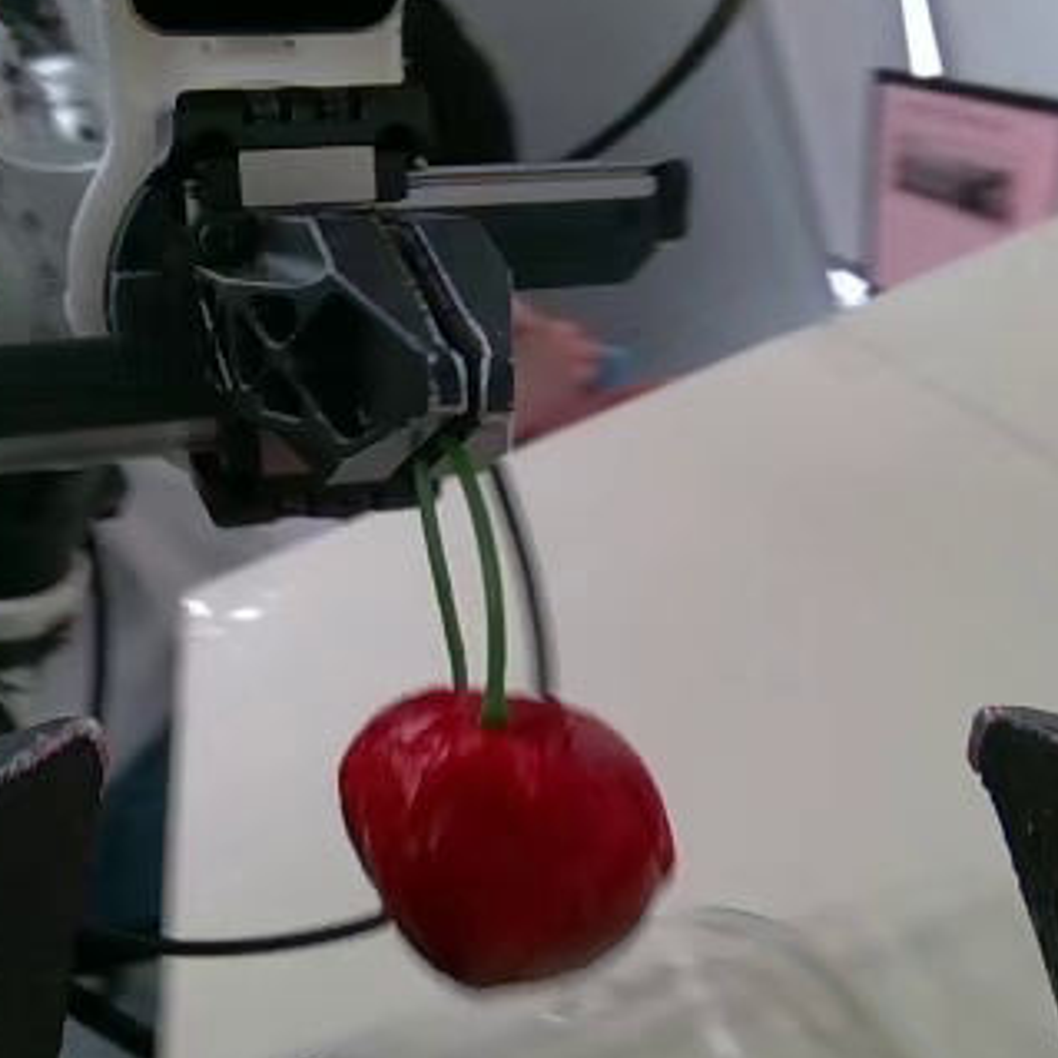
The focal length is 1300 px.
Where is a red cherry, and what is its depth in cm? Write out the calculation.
Location: (512, 847)
Opposite edges: (380, 891), (641, 760)
Size in pixels = sqrt((641 - 380)^2 + (891 - 760)^2) = 292 px
True size ≈ 2.6 cm
Depth = focal length * true size / size in pixels = 1300 * 2.6 / 292 = 11.6 cm
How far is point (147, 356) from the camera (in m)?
0.18
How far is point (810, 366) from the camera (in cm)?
68.5
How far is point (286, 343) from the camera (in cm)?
16.1
